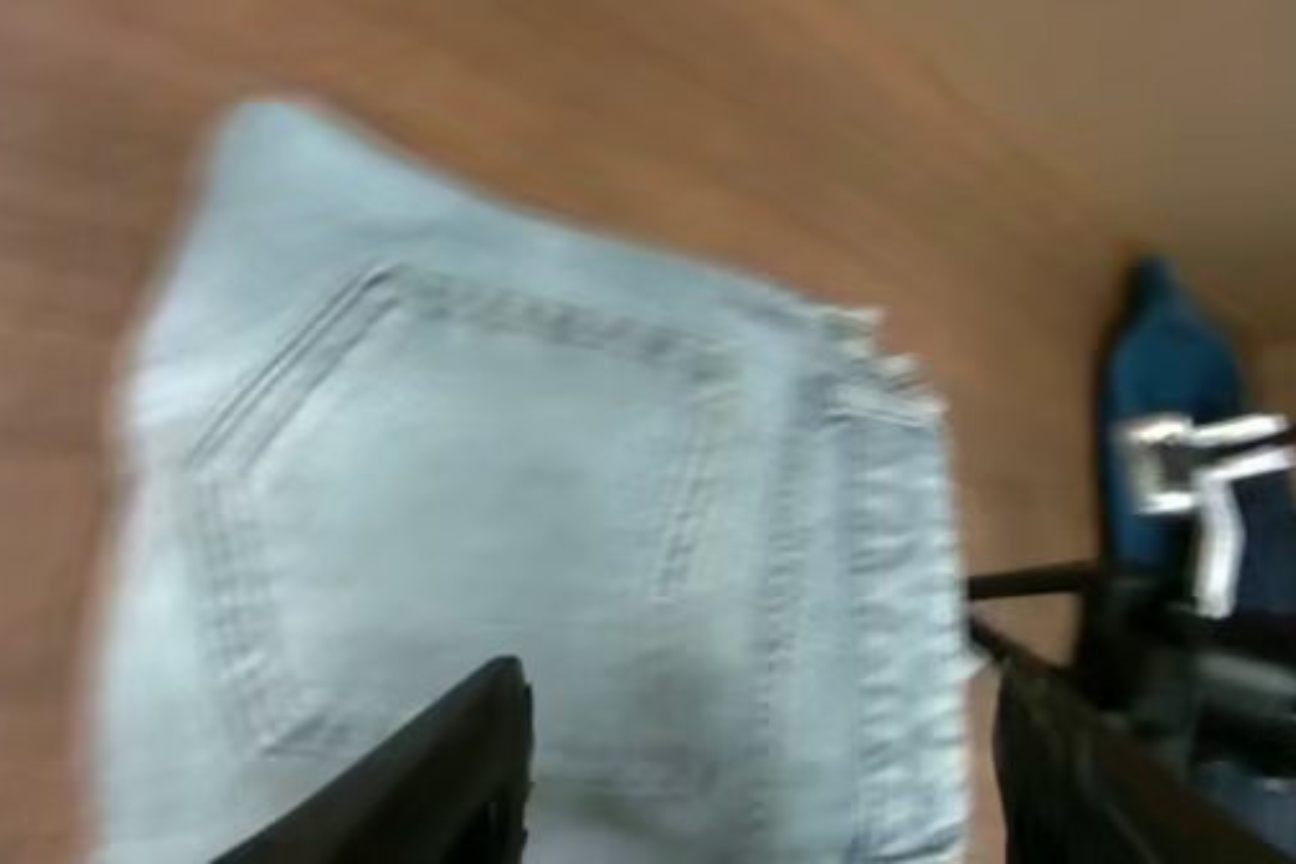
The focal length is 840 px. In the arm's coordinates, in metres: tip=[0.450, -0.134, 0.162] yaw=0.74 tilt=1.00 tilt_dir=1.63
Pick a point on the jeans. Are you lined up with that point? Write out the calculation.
Jeans: at (502, 438)
Going straight down, the gripper lands at: (301, 650)
Offset right in the picture ≈ 0.050 m
Offset up in the picture ≈ 0.063 m
Picture right, in the arm's axes = (cos(yaw), sin(yaw)) = (cos(0.74), sin(0.74)) = (0.738, 0.674)
Picture up, in the arm's axes = (-sin(yaw), cos(yaw)) = (-0.674, 0.738)
Move = offset right × picture right + offset up × picture up = 0.050 × (0.738, 0.674) + 0.063 × (-0.674, 0.738) = (-0.006, 0.080) m
Target = tip + move = (0.450, -0.134) + (-0.006, 0.080) = (0.444, -0.054) m
Distance to move = √((-0.006)² + 0.080²) = 0.080 m
Lined up (within 0.02 m)? 0.080 ≥ 0.02, so no
